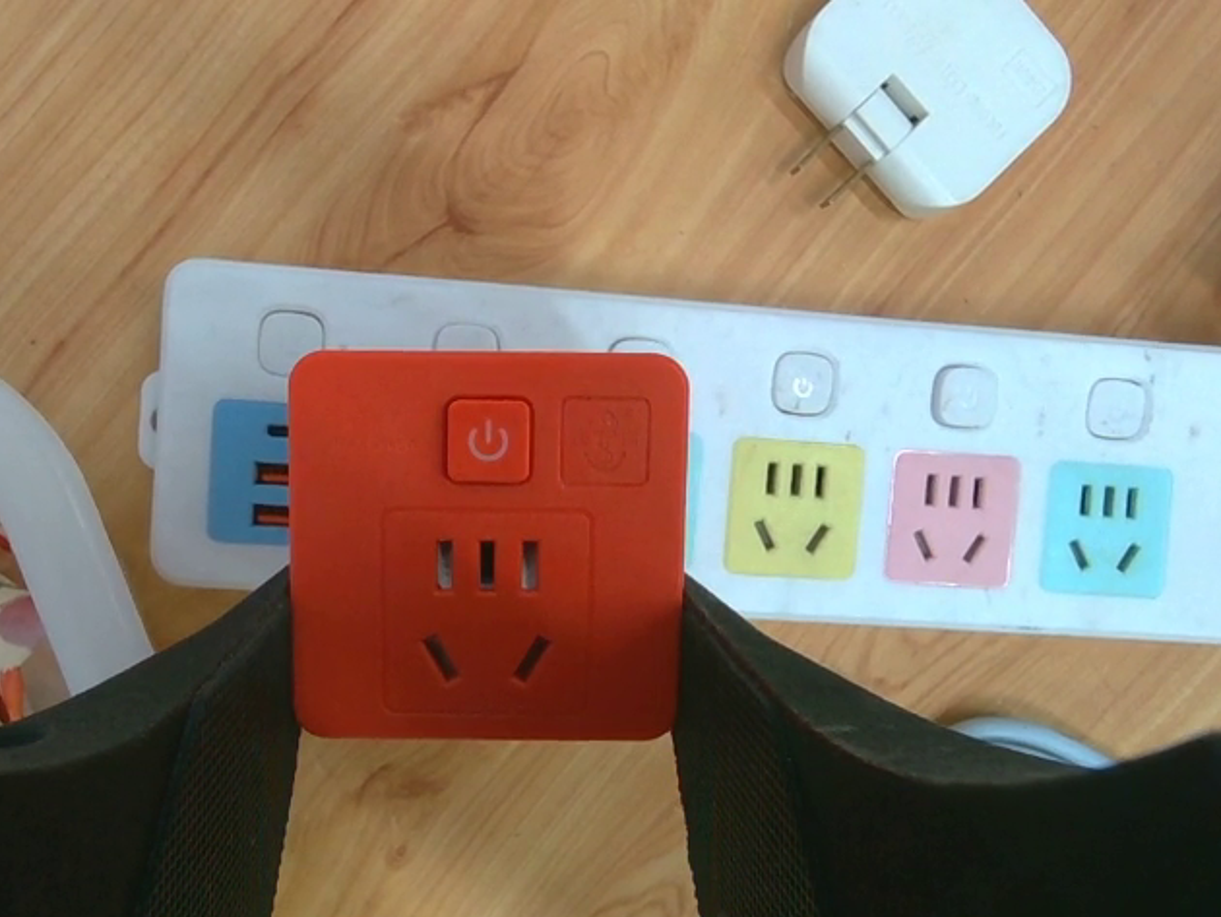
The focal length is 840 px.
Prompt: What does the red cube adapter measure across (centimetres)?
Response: ~5.7 cm.

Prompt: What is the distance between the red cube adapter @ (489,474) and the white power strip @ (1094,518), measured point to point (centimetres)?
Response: ~18.2 cm.

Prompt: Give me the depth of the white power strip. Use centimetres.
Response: ~21.4 cm.

